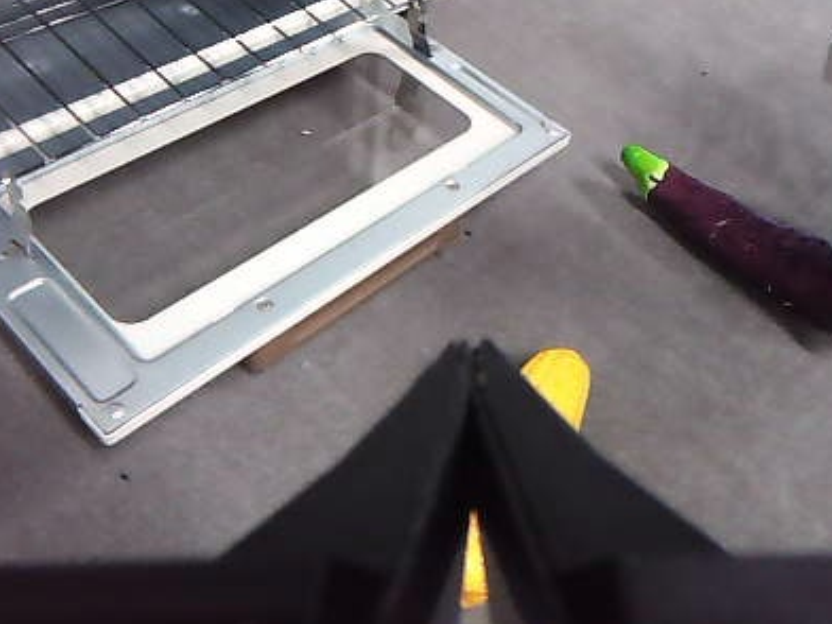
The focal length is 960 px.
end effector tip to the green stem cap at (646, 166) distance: 0.448 m
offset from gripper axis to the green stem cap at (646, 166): 0.101 m to the right; 0.117 m down
